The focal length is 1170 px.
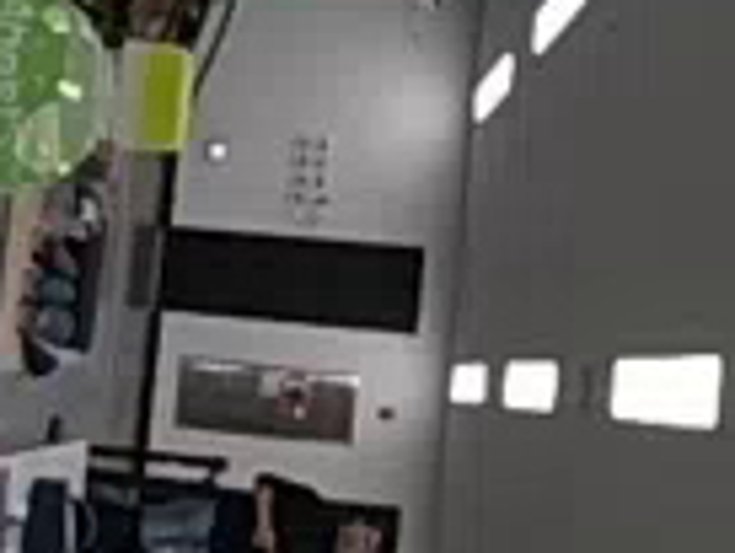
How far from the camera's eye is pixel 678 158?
5629 millimetres

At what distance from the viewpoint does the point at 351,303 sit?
34.718 ft

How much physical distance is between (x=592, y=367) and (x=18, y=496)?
5332 millimetres

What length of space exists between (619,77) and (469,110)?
4.133 meters

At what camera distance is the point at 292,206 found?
1053.4 cm

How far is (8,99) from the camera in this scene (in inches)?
11.97

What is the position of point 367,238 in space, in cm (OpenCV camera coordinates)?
(-5.3, -33.2, 1061.2)

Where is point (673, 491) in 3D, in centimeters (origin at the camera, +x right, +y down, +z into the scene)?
(120.0, 88.5, 515.9)

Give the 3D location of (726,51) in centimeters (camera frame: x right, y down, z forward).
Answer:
(140.0, -91.4, 521.6)

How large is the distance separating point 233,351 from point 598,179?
4.451 m

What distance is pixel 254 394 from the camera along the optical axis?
10479 millimetres

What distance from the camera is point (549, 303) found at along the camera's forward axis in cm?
765.1

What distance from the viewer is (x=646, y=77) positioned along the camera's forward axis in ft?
20.492

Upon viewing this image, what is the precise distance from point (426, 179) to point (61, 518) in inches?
365.53

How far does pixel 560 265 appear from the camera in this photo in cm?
747.0

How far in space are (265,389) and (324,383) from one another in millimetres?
522

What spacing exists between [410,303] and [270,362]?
132.6cm

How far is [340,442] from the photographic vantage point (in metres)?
10.544
